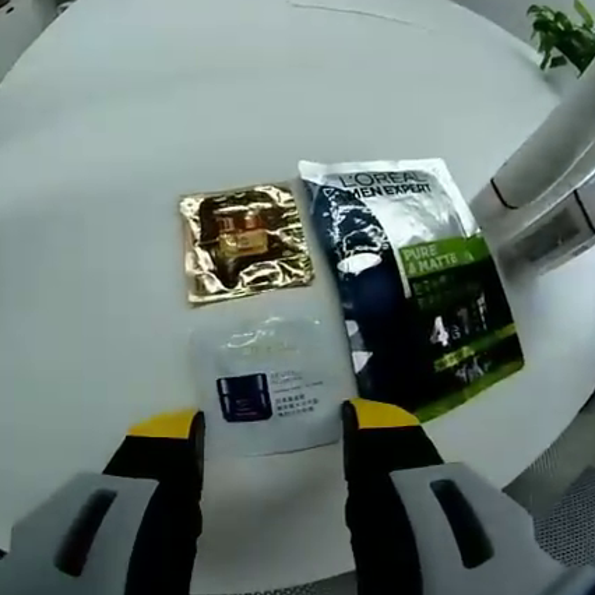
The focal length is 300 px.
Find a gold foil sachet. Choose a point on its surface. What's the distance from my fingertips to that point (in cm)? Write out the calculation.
Where the fingertips would meet: at (259, 382), depth: about 12.4 cm
Gold foil sachet: at (246, 238), depth: about 15.4 cm
Forward = object depth - fingertip depth = 15.4 - 12.4 = 3.0 cm
Right of the fingertips: about -0.7 cm
Down from the fingertips: about -6.7 cm
Distance = sqrt(forward^2 + right^2 + down^2) = sqrt(3.0^2 + (-0.7)^2 + (-6.7)^2) = 7.4 cm
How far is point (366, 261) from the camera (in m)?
0.149
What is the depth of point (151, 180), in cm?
16.7
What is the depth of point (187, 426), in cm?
8.7
